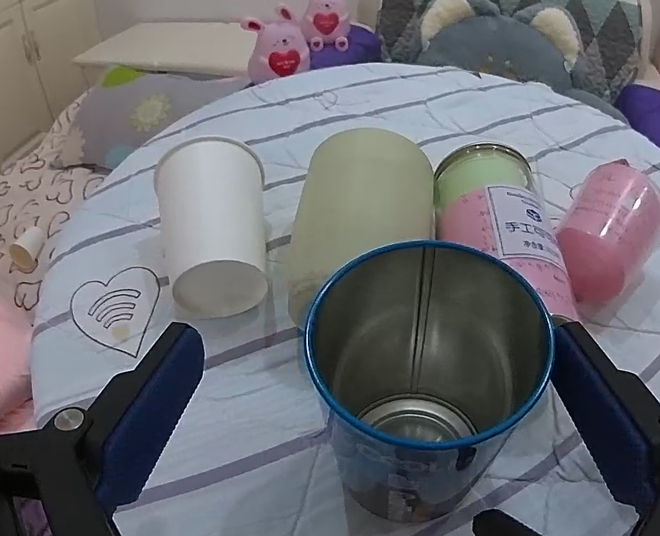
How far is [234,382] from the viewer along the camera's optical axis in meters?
0.219

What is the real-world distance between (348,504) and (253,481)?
0.043 m

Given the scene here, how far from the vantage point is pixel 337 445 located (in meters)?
0.125

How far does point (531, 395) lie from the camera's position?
97mm

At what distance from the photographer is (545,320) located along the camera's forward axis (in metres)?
0.108

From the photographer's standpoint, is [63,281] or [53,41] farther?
[53,41]

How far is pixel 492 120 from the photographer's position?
1.266 feet

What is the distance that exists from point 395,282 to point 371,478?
6.3cm

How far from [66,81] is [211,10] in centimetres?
80.8

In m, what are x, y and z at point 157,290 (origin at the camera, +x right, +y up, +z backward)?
(-0.107, -0.016, -0.259)

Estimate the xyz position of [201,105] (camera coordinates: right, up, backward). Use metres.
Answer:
(-0.329, 0.394, -1.012)

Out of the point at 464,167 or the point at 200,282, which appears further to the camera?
the point at 464,167

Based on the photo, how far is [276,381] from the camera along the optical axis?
21.9 centimetres

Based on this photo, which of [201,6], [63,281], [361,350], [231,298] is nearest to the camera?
[361,350]

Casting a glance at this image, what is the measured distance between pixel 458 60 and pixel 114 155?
0.902 meters

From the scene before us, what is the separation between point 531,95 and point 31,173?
1.352 m

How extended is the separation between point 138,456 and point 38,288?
964mm

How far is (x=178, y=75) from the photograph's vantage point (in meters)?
1.141

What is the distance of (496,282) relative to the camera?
126 millimetres

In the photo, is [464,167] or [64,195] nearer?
[464,167]

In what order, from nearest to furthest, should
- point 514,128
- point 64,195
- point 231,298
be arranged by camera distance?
1. point 231,298
2. point 514,128
3. point 64,195

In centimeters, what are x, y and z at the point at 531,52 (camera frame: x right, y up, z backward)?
(41.9, 44.3, -77.0)

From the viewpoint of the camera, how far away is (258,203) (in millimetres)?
255
